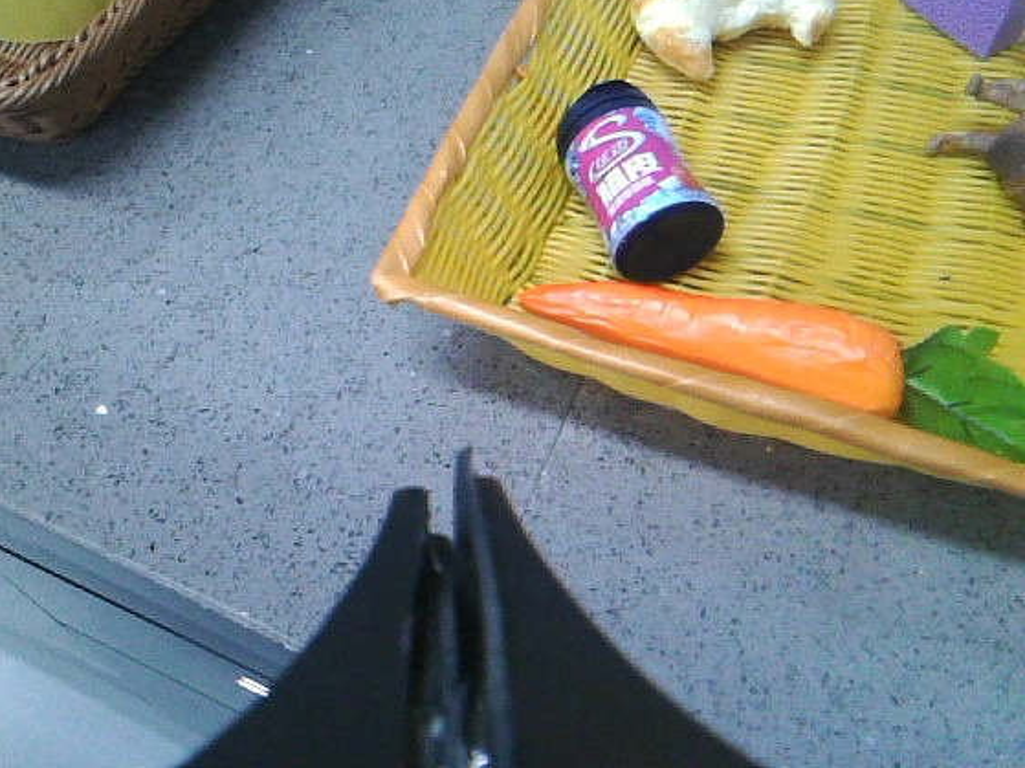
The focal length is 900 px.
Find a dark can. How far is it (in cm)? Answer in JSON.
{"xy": [661, 222], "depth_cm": 35.3}
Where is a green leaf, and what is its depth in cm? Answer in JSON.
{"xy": [961, 396], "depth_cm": 30.7}
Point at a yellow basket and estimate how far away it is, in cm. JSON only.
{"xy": [855, 222], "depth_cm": 40.5}
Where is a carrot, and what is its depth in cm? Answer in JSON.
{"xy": [815, 351], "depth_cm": 32.0}
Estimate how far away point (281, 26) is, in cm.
52.6
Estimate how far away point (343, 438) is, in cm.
36.0
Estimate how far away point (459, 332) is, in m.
0.388
